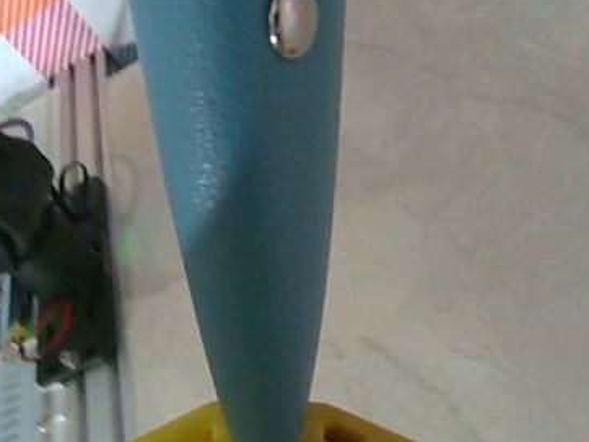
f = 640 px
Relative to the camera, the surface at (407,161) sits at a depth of 468 millimetres.
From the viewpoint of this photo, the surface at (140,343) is 475 millimetres away.
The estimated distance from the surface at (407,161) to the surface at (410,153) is 7 millimetres.
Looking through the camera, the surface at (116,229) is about 555 millimetres away.
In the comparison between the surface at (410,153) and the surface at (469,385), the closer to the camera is the surface at (469,385).
